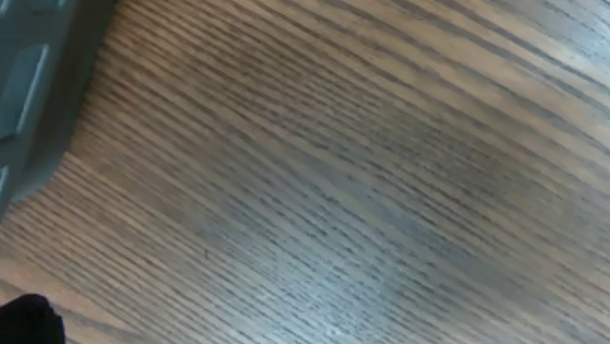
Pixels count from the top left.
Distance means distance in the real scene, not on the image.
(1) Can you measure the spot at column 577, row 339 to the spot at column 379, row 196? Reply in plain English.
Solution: It comes to 3in.
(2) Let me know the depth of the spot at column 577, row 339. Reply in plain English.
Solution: 7in from the camera.
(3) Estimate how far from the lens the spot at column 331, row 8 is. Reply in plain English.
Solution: Roughly 7in from the viewpoint.
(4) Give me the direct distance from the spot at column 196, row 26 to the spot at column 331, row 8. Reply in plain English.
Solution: My estimate is 2in.
